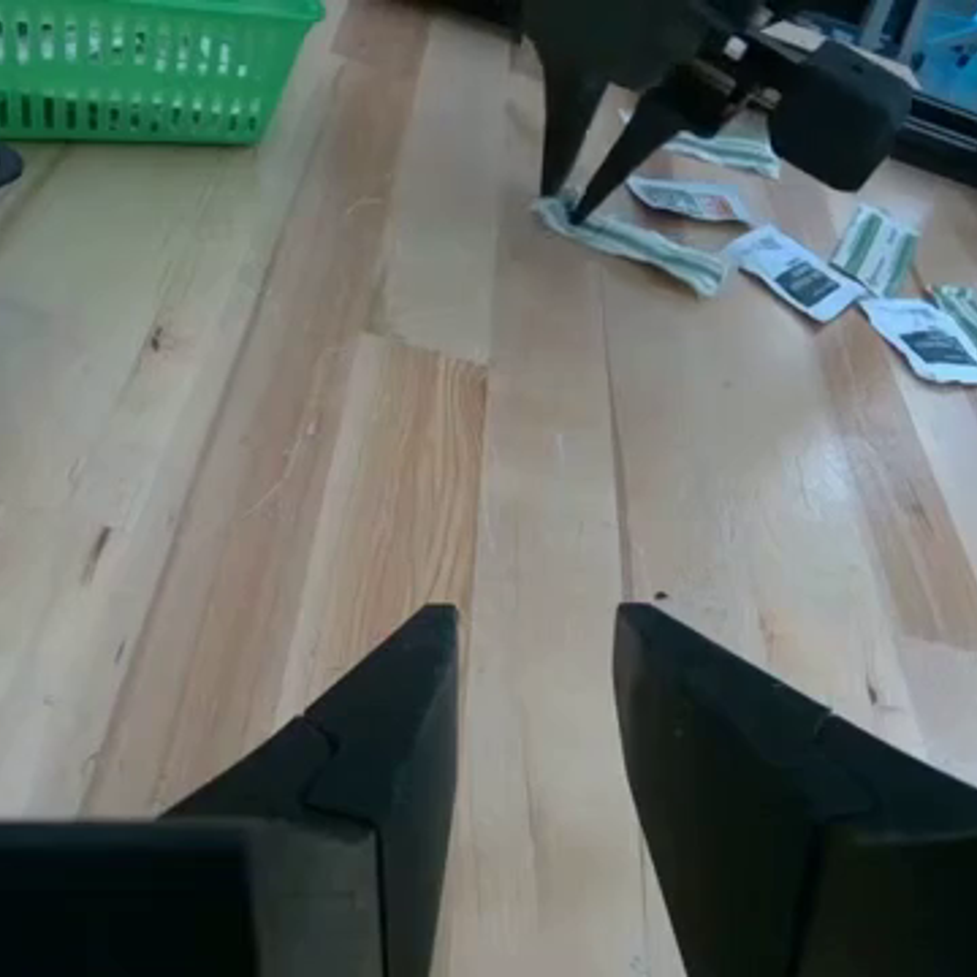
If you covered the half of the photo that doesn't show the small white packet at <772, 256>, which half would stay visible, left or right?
right

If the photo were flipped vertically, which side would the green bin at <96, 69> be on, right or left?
left

